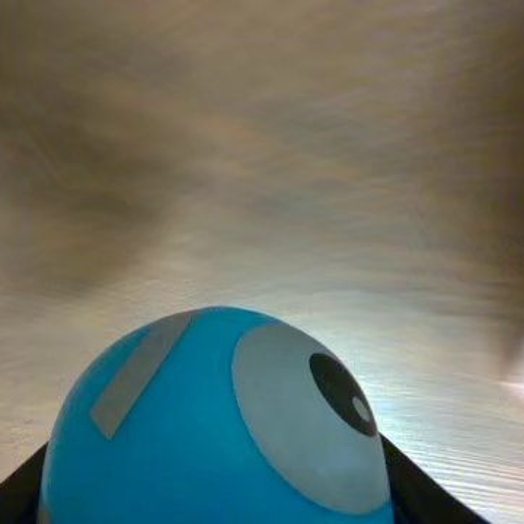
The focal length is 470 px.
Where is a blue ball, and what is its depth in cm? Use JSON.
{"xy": [214, 431], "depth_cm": 5.7}
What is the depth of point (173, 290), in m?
0.13
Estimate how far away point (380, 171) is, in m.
0.14
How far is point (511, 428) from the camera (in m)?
0.19
